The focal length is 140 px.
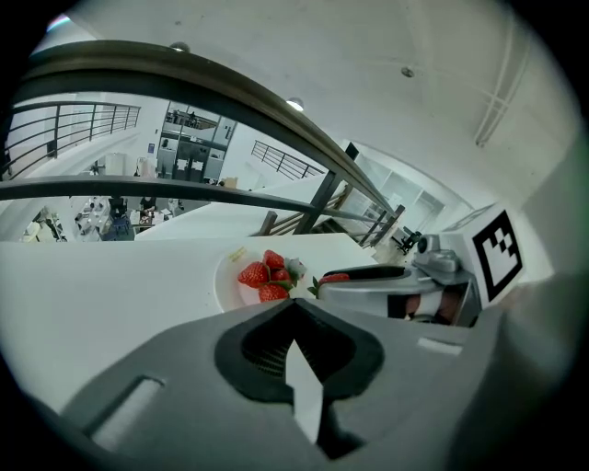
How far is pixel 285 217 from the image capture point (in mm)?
2831

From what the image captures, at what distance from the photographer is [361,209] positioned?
495.0 centimetres

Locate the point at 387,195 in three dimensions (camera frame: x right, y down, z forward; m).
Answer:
(3.343, -1.389, 4.399)

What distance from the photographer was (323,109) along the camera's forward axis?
11.463 ft

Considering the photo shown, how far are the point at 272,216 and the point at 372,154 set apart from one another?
440.2 centimetres

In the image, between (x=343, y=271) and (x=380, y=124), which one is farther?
(x=380, y=124)

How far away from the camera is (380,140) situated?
2.741m

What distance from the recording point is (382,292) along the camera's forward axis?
9.1 centimetres

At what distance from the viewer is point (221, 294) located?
14.8cm

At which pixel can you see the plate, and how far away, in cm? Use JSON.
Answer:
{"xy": [225, 281], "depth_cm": 16.1}

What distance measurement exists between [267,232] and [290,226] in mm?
663

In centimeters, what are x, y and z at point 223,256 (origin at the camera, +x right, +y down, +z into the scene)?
(-10.7, 3.3, 19.2)

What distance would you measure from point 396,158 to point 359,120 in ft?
4.913

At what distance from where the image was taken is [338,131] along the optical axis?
11.335ft

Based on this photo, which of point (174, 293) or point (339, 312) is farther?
point (174, 293)

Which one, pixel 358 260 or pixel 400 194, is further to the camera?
pixel 400 194

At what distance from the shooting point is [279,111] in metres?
0.211

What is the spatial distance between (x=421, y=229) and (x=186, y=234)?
684.8cm
